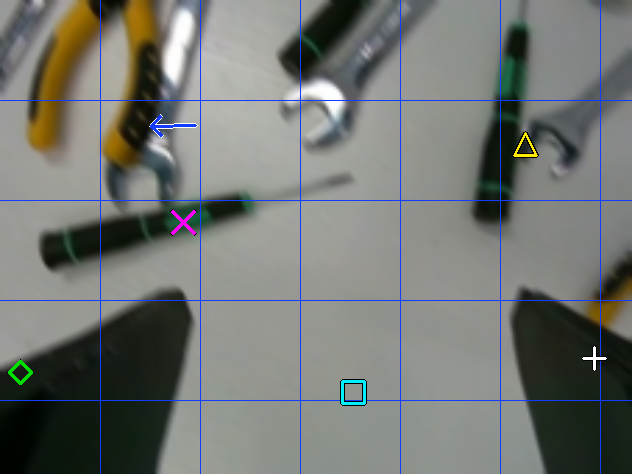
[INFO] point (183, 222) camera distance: 28.2cm
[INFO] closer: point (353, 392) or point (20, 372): Point (20, 372)
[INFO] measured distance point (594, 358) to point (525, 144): 20.3cm
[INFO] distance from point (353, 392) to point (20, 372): 20.0cm
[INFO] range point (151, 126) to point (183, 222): 5.1cm
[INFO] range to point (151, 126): 29.5cm
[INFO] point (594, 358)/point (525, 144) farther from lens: Point (525, 144)
